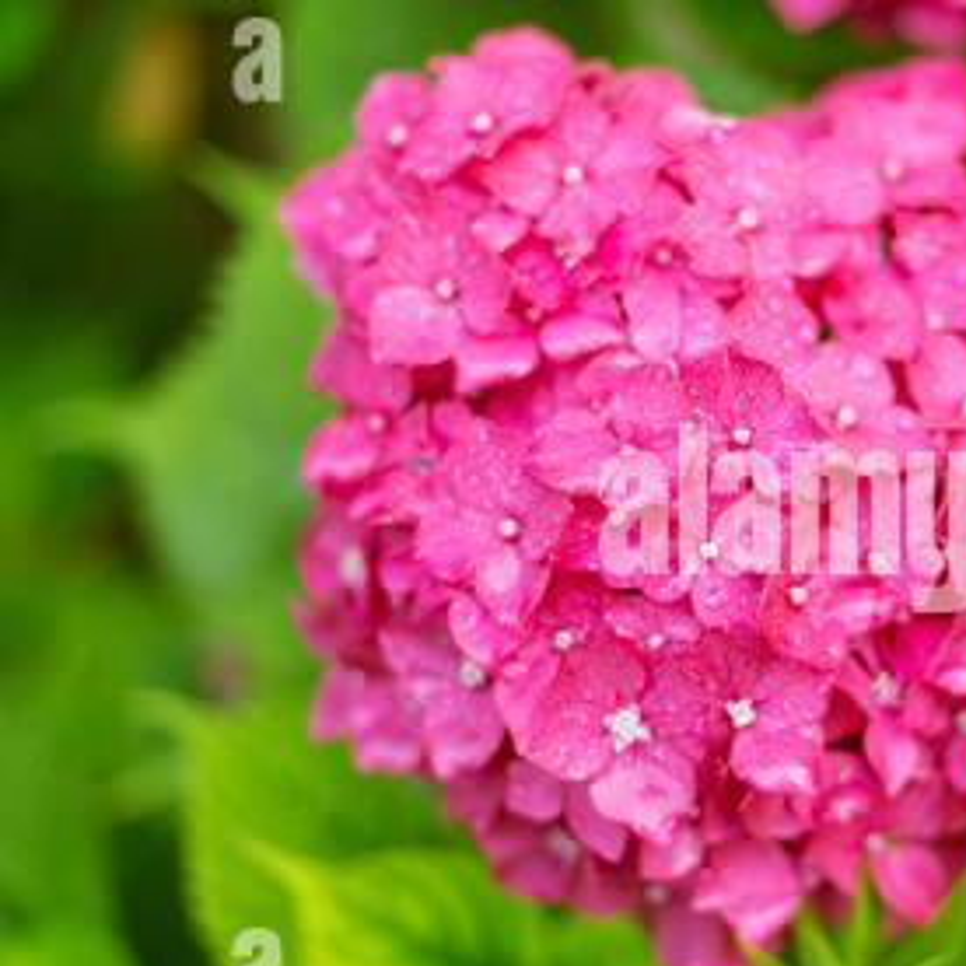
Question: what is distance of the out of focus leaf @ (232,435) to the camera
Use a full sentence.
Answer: Seen from the camera, the out of focus leaf @ (232,435) lies at a depth of 71.1cm.

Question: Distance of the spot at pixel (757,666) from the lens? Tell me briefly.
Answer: The depth of the spot at pixel (757,666) is 55.3cm.

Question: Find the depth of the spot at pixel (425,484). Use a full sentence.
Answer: The distance from the camera to the spot at pixel (425,484) is 56.5cm.

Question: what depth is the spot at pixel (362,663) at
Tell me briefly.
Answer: The spot at pixel (362,663) is at a depth of 58.7cm.

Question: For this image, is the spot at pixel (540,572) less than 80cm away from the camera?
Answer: Yes

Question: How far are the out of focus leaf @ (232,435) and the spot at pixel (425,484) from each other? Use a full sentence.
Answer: The out of focus leaf @ (232,435) and the spot at pixel (425,484) sit about 15.5cm from each other.

